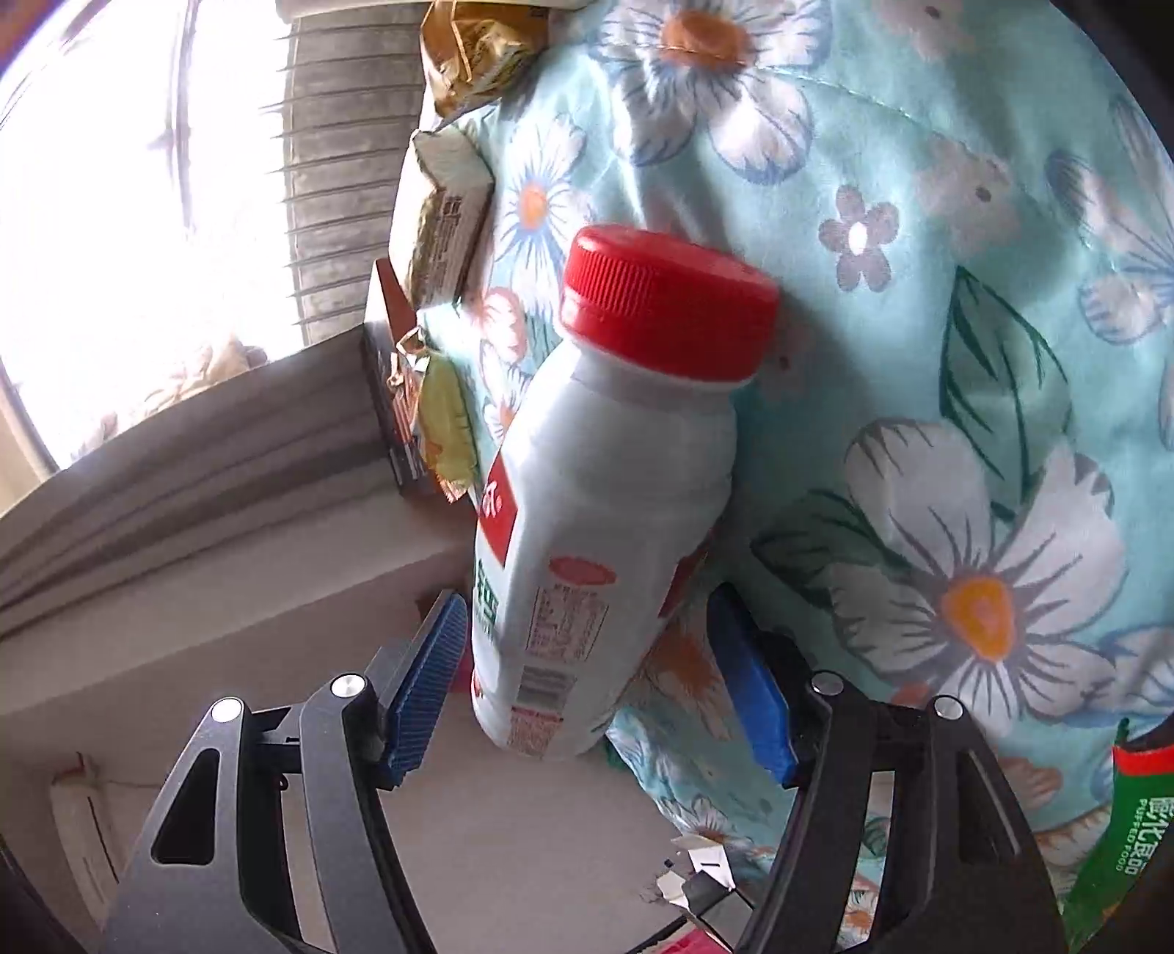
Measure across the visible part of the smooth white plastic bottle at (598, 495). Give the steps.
Actual size: about 4.7 cm
Opposite edges: (497, 458), (708, 536)
Size in the image = sqrt((708 - 497)^2 + (536 - 458)^2) = 225 px
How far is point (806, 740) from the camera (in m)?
0.064
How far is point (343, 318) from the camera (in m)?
1.909
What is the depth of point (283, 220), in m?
1.356
